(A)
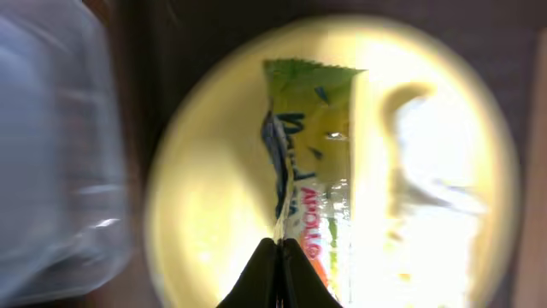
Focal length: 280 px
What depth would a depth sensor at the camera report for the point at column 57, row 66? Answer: 129 mm
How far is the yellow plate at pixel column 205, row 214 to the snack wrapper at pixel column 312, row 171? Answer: 59 mm
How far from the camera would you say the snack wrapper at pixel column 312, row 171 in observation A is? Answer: 144 mm
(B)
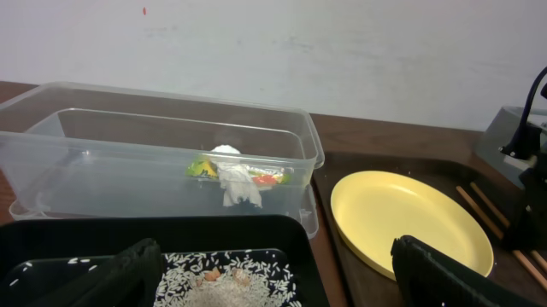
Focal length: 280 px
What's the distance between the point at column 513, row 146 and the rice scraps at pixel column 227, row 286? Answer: 365 mm
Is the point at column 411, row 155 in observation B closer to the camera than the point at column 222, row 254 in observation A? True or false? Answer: False
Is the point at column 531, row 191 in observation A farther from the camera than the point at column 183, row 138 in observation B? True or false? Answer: False
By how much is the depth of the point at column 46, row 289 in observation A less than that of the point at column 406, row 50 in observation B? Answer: 420 mm
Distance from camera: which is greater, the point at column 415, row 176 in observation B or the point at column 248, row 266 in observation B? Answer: The point at column 415, row 176 in observation B
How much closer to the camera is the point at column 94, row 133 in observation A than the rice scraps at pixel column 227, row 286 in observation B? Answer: 109 mm
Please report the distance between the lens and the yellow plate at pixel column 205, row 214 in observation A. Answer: 141 mm
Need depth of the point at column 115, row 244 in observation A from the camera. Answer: 140 mm
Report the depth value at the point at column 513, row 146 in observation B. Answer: 333 mm
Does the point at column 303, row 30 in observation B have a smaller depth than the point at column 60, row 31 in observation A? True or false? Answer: False
